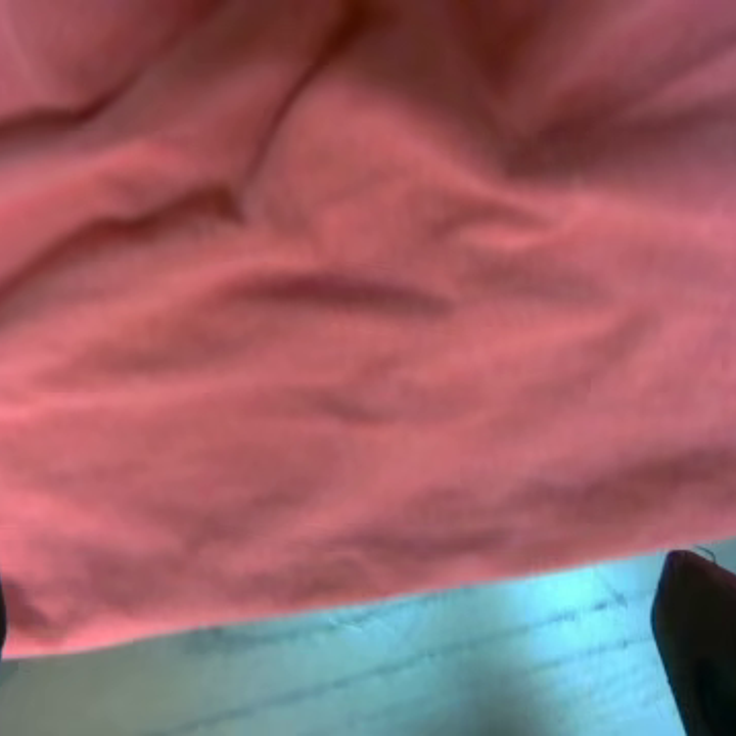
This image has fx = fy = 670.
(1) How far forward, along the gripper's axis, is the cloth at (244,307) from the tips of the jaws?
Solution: 10.3 centimetres
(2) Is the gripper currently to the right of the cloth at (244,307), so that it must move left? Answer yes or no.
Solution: yes
